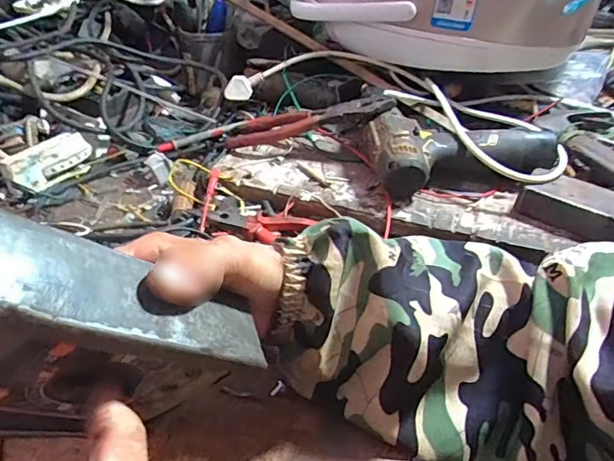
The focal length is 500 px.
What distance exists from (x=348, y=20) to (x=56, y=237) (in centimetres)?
52.4

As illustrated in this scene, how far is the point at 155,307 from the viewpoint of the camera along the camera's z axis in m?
0.232

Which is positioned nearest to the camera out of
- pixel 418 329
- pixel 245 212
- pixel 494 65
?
pixel 418 329

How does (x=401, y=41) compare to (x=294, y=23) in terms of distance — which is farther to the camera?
(x=294, y=23)

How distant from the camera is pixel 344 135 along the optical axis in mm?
632

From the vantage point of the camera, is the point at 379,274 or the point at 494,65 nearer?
the point at 379,274

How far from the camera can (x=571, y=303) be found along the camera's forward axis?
34.5 centimetres

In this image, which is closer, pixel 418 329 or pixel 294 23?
pixel 418 329

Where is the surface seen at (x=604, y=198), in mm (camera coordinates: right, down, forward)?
(292, -32, 486)

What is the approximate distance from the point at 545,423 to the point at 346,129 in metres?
0.407

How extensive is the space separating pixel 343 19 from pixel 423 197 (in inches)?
10.38

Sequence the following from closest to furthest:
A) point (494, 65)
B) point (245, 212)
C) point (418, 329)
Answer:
point (418, 329), point (245, 212), point (494, 65)

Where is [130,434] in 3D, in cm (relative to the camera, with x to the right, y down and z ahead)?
(-7.6, 8.8, 21.4)

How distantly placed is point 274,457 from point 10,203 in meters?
0.403

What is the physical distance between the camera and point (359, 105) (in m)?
0.563

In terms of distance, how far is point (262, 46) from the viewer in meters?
0.745

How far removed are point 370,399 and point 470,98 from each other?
470mm

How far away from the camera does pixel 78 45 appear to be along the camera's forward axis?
0.641 meters

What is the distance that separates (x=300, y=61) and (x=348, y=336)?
17.25 inches

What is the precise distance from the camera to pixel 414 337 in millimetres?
325

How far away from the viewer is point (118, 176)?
59.2cm

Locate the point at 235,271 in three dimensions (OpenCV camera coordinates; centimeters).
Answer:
(-3.9, 2.2, 27.2)

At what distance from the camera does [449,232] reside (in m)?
0.488
